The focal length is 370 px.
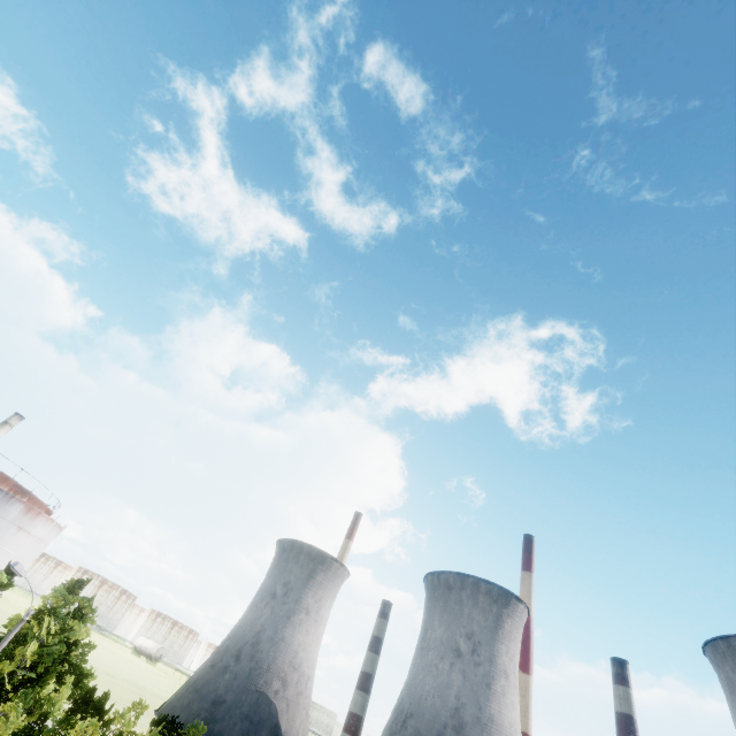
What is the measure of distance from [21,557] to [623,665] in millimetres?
104844

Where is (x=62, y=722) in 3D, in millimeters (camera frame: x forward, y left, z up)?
(17234, 14299, -16615)

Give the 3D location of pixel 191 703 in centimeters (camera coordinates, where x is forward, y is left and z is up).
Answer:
(7956, 3817, -7248)

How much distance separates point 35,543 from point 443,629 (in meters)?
75.5

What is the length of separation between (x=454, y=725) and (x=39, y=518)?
76.4m

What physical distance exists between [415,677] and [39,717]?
77091 millimetres

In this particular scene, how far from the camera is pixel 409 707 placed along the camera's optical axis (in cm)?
7000

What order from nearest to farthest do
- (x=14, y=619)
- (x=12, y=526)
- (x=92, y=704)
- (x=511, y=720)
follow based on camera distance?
(x=92, y=704), (x=14, y=619), (x=12, y=526), (x=511, y=720)

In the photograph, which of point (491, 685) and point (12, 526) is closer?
point (12, 526)

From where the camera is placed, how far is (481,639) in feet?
246

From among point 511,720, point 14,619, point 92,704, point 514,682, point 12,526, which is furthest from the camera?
point 514,682

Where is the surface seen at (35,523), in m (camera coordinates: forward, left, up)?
(53.88, 48.74, -22.81)

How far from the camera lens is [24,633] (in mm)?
22172

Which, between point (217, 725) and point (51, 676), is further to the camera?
point (217, 725)

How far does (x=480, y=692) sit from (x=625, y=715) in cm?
2507

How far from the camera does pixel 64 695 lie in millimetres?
21109

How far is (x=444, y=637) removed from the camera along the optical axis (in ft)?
252

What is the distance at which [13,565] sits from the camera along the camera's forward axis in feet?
60.0

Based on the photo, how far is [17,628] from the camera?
1823 centimetres

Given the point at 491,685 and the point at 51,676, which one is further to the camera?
the point at 491,685

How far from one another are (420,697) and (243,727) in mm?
37958

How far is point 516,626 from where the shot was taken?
79.8 m

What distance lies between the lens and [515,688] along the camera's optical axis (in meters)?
73.2
